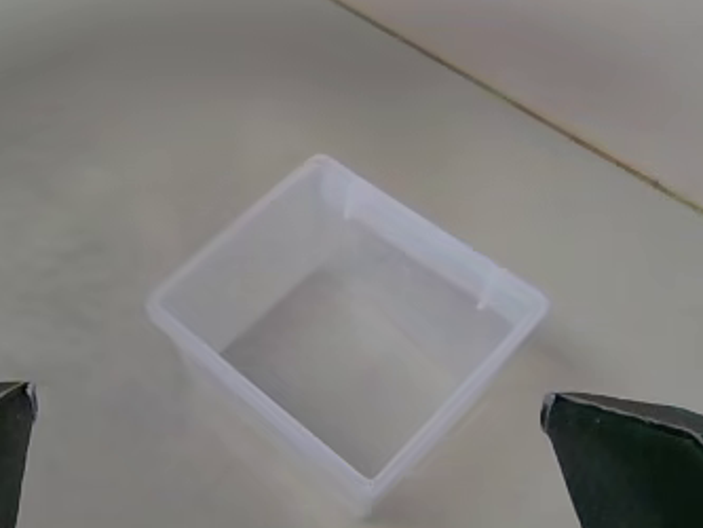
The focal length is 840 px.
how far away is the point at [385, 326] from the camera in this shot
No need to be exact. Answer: 28 centimeters
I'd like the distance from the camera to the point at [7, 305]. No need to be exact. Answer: 28 centimeters
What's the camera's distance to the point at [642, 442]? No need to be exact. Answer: 9 centimeters
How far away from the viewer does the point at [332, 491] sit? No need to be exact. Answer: 25 centimeters
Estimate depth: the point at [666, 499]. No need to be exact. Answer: 8 centimeters
